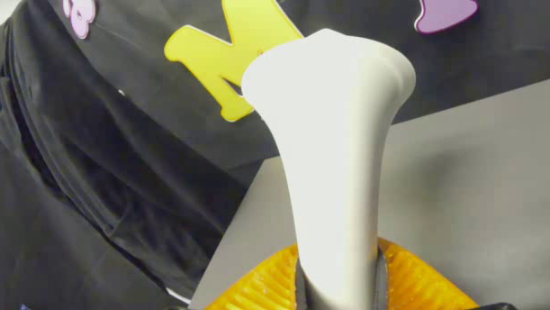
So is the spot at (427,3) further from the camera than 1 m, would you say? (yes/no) no
